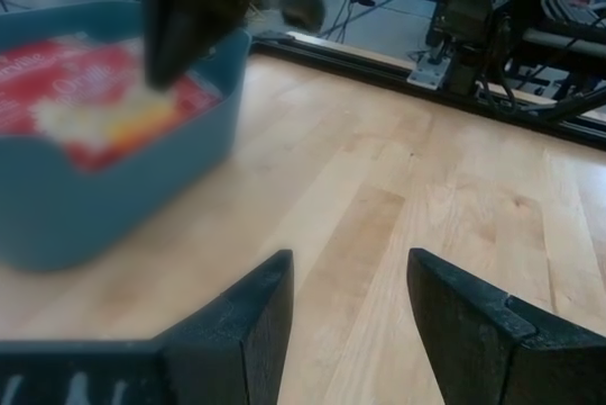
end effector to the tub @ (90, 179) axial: 12 centimeters
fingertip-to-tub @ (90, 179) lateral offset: left by 15 centimeters
